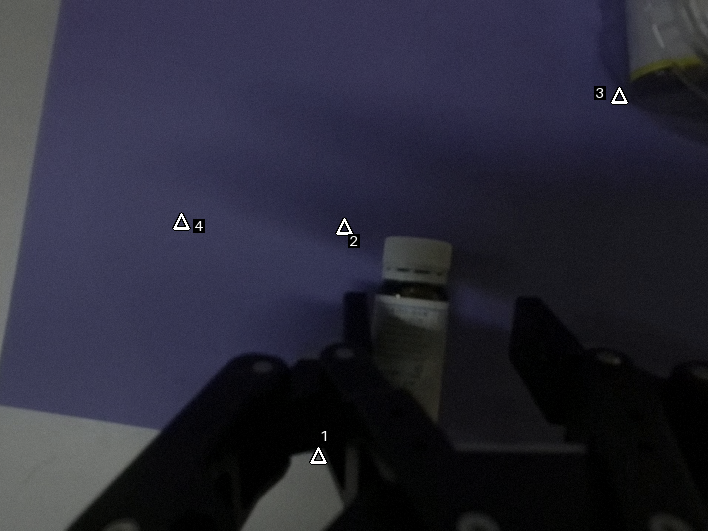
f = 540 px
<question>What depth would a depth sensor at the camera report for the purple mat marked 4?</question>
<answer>approx. 18.4 cm</answer>
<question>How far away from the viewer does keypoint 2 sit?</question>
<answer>approx. 19.0 cm</answer>
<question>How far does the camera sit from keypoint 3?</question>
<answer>approx. 20.1 cm</answer>
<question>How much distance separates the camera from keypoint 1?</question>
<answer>approx. 18.9 cm</answer>
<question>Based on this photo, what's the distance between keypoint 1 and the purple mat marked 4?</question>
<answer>approx. 9.4 cm</answer>
